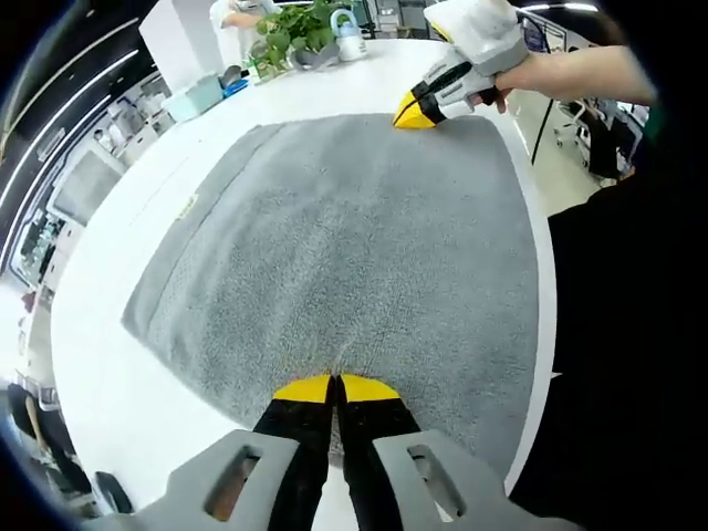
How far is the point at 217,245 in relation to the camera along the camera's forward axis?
0.608 feet

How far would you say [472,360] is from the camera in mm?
106

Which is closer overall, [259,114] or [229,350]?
[229,350]

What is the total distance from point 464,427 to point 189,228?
289 millimetres

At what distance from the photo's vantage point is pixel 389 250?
14.9 centimetres

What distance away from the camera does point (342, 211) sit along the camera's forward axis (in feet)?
0.568

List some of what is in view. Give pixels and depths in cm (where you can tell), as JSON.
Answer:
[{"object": "potted plant", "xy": [299, 28]}, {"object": "white table", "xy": [100, 321]}, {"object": "grey towel", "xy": [343, 232], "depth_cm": 16.3}, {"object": "small kettle", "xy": [351, 40]}, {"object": "teal box", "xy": [199, 89]}]

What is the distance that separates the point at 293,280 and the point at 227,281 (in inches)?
2.21

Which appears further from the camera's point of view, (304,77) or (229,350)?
(304,77)

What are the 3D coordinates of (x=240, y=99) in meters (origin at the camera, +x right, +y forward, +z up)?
(-0.316, 0.523, 0.519)

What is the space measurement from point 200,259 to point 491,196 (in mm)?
254

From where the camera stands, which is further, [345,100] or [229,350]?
[345,100]

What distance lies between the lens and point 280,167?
0.223m

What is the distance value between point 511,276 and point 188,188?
15.29 inches

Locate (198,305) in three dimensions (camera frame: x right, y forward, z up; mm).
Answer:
(-114, 157, -29)

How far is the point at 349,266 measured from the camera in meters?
0.149

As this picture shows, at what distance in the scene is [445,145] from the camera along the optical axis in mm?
197

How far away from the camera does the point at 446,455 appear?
4.6cm
